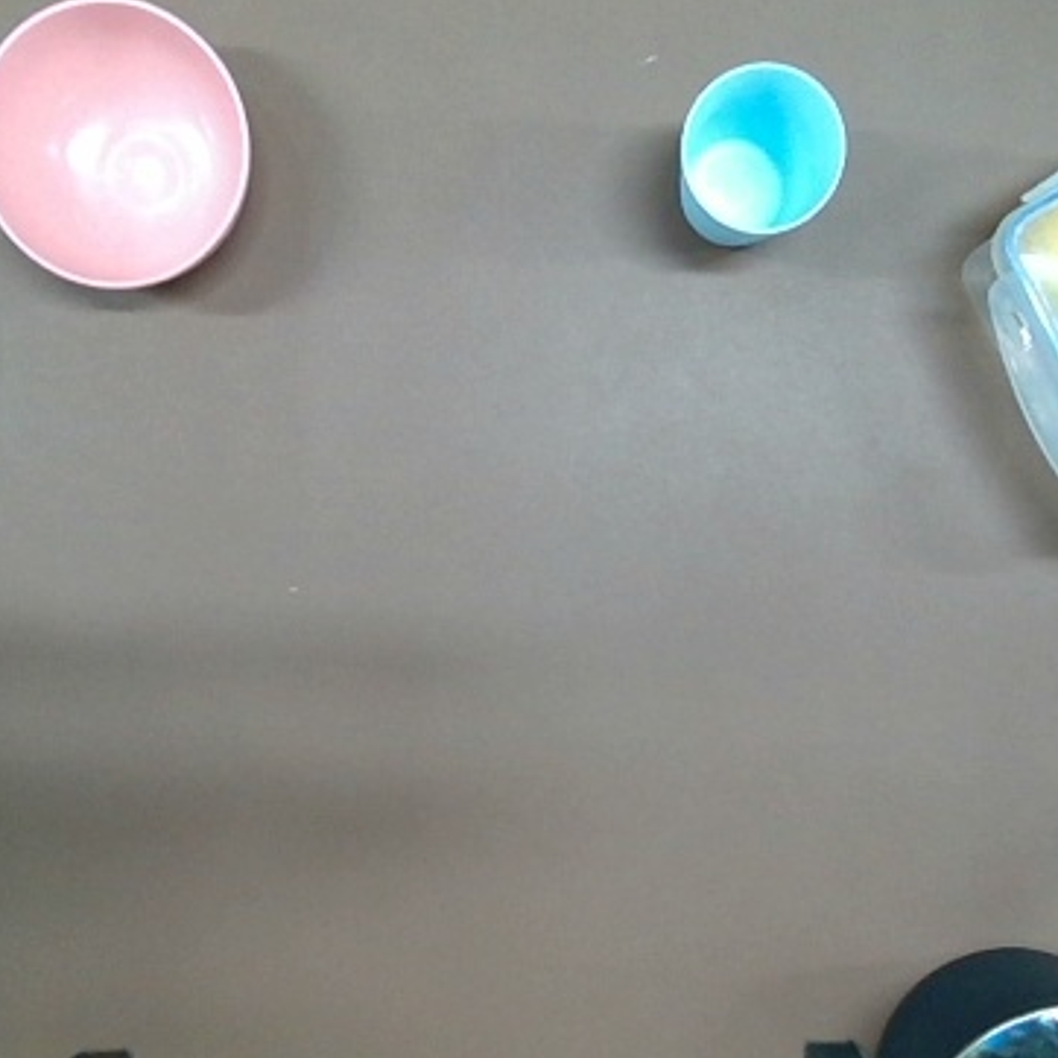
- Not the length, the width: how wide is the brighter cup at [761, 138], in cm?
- Probably around 8.1 centimetres.
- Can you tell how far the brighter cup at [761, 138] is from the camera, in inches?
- It's roughly 23.0 inches from the lens.
